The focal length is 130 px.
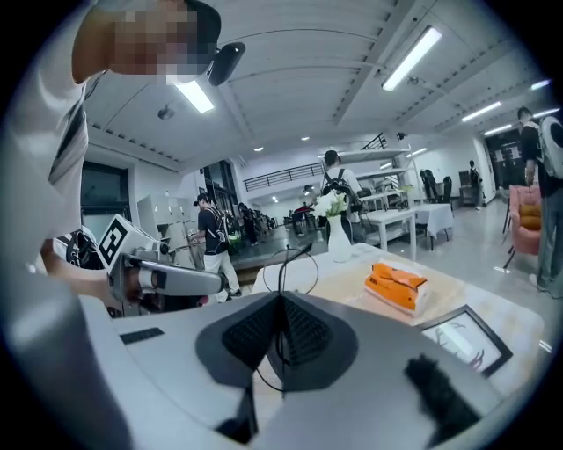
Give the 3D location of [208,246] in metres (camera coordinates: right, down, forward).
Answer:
(-1.025, 0.286, 1.652)

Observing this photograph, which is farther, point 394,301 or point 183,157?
point 183,157

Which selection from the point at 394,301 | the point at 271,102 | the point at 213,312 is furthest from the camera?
the point at 271,102

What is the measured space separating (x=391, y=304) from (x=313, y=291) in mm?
231

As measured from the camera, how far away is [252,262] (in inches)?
105.38

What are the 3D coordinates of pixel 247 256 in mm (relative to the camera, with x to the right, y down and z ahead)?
(-868, 746, 3114)

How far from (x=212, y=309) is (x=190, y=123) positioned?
273.5 centimetres

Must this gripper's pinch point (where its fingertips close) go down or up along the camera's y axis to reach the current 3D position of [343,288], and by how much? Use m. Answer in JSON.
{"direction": "down", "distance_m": 0.142}

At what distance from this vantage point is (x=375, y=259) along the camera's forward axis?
0.474 metres

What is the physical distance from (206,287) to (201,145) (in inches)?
125.59

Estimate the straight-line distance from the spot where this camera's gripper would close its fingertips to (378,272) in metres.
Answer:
0.319

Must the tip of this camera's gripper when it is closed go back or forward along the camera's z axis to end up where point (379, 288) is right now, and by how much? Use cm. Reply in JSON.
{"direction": "forward", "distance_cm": 15.7}

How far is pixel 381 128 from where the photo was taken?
2.409m

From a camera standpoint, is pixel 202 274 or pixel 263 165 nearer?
pixel 202 274

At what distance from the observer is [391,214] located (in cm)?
137.6

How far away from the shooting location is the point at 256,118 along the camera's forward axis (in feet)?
6.580

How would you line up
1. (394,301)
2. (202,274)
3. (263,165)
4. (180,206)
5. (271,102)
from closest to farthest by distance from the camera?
(202,274) → (394,301) → (271,102) → (180,206) → (263,165)

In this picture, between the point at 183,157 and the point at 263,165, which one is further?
the point at 263,165

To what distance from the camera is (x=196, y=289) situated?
0.428ft

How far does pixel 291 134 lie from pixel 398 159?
2606 mm

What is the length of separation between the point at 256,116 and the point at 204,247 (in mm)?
2635

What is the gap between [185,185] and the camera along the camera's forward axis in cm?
278.8

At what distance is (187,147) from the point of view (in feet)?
7.001

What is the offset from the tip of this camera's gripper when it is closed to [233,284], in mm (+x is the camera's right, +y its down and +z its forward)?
(-798, 899, 1860)

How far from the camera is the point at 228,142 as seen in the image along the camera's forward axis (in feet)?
8.127

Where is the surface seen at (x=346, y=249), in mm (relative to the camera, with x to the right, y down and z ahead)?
(268, 101, 530)

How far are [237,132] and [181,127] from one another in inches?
41.02
